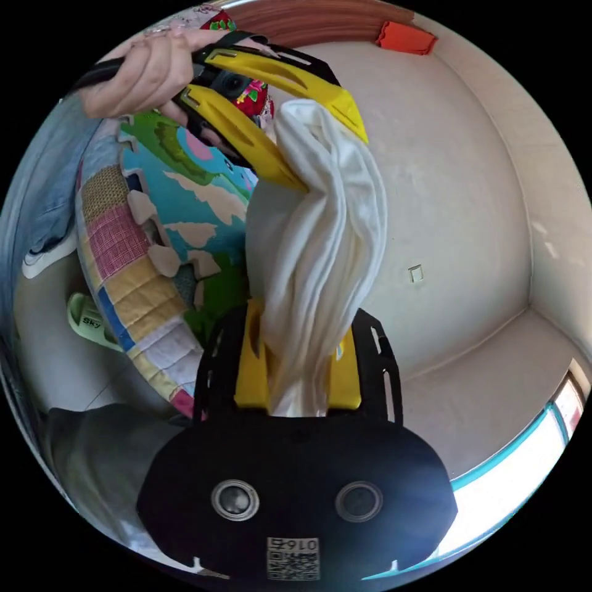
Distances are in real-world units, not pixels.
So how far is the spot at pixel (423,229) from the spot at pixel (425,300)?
61 centimetres.
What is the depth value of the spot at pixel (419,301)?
128 centimetres.
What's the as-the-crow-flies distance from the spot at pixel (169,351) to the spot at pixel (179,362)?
2 centimetres.
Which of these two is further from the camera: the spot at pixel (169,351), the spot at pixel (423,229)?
The spot at pixel (423,229).
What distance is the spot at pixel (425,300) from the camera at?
128 centimetres.
